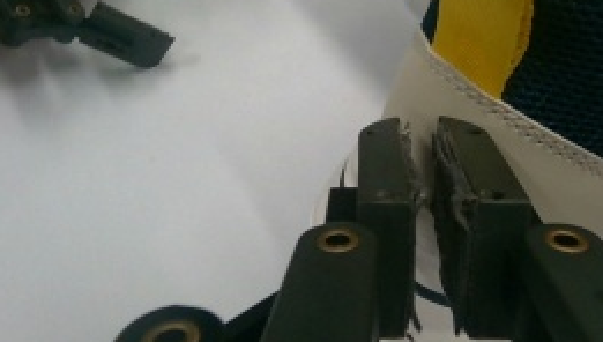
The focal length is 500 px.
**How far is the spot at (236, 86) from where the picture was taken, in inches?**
10.5 inches.

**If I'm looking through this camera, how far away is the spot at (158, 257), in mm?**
217 millimetres.

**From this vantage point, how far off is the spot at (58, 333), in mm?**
206 millimetres.

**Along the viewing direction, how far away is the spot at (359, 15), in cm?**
28.3 centimetres.

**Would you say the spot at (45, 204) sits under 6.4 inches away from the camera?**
Nope.

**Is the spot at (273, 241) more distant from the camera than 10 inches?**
Nope.

